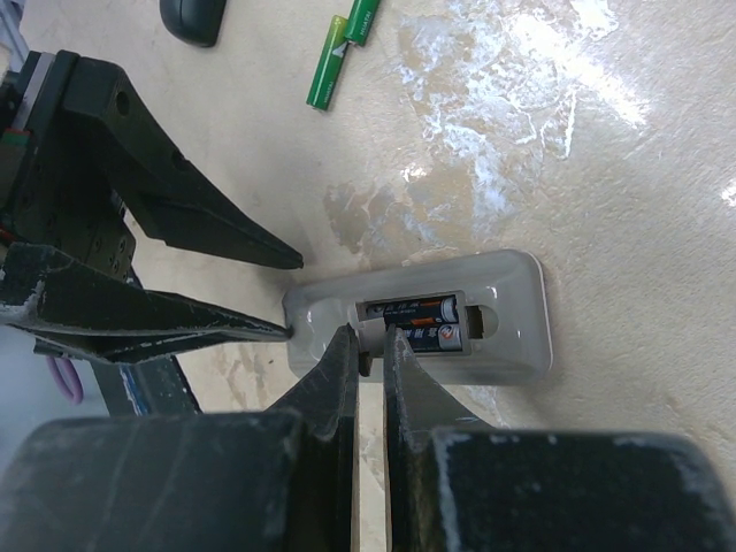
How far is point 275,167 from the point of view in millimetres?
256

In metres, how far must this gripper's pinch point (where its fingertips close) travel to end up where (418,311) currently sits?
0.04

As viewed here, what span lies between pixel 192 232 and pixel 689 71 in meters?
0.20

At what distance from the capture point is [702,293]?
5.49 inches

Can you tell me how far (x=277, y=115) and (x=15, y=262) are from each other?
6.58 inches

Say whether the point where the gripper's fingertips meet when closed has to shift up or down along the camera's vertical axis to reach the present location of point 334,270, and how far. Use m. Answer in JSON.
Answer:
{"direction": "up", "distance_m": 0.024}

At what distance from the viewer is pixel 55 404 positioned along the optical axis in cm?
46.1

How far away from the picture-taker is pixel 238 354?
0.28 m

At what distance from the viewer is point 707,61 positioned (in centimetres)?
13.6

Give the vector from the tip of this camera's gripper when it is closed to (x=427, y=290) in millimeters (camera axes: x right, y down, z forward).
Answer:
(21, -15, 24)

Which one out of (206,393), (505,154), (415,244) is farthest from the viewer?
(206,393)

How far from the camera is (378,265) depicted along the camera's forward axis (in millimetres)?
215

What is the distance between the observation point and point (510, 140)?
0.17m

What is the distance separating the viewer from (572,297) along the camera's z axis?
16.3cm

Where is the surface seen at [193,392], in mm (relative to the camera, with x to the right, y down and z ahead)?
(-129, 77, 318)

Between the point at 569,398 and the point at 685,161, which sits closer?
the point at 685,161

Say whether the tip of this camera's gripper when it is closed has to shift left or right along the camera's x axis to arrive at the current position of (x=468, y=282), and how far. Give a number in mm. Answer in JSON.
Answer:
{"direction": "right", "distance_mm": 34}

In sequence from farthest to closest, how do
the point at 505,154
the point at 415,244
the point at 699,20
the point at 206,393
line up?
1. the point at 206,393
2. the point at 415,244
3. the point at 505,154
4. the point at 699,20

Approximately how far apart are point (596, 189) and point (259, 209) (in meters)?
0.18

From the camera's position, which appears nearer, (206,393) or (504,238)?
(504,238)

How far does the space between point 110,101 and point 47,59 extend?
24mm

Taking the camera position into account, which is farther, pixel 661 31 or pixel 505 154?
pixel 505 154

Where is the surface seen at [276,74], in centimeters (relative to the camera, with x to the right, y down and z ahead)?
(-5.7, -11.8, 25.3)

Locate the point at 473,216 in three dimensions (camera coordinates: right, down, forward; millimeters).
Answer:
(39, -27, 185)

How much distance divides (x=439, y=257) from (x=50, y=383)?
0.48m

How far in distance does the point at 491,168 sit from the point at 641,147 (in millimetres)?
52

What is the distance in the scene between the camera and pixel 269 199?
0.853 feet
